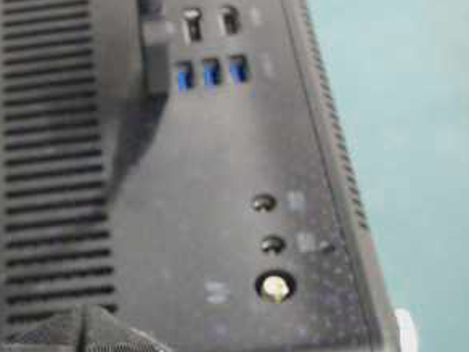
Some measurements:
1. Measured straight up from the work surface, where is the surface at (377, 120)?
The surface at (377, 120) is 0.0 centimeters above the work surface.
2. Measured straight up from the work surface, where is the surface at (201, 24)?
Relative to the work surface, the height of the surface at (201, 24) is 19.6 centimeters.
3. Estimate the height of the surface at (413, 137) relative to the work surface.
Measured up from the work surface, the surface at (413, 137) is at 0.0 centimeters.
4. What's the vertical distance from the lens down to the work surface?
The lens's height over the work surface is 40.4 centimeters.
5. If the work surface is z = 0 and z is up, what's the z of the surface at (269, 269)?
The surface at (269, 269) is 19.5 centimeters above the work surface.
